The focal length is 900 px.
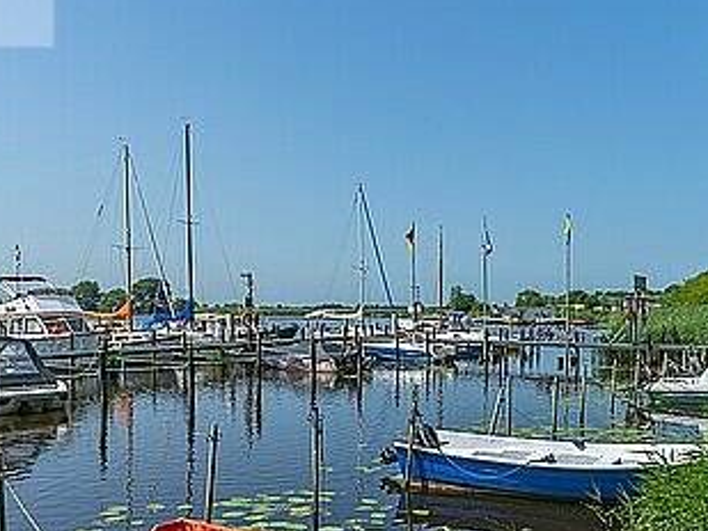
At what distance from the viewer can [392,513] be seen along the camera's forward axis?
12621 millimetres

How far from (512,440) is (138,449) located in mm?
8186

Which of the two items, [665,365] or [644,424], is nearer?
[644,424]

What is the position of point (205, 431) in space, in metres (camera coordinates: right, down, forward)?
(-3.46, 3.89, 20.98)

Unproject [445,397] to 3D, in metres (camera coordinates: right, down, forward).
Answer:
(2.93, 4.21, 28.43)

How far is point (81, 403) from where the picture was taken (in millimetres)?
25928

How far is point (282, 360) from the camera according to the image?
3523 cm

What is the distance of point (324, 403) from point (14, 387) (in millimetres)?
8455

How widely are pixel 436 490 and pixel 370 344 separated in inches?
1024

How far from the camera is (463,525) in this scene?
39.3 ft

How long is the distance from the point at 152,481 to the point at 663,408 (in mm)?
12749

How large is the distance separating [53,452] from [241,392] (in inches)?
443

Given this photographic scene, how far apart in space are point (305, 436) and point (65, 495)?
6.88 m

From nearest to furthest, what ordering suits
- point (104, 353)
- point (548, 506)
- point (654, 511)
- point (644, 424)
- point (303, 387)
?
point (654, 511)
point (548, 506)
point (644, 424)
point (104, 353)
point (303, 387)

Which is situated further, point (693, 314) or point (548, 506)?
point (693, 314)

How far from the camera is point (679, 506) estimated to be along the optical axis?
25.5 ft

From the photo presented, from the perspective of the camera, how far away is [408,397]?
28.0m

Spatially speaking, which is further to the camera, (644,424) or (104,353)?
(104,353)

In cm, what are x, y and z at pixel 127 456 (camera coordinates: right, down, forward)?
(-440, 374, 1755)

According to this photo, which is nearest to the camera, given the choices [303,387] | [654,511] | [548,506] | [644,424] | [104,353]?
[654,511]

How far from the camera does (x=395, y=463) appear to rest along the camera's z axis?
15.0 metres

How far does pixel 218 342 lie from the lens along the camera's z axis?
132 feet

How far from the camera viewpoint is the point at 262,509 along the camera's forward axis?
1268 centimetres
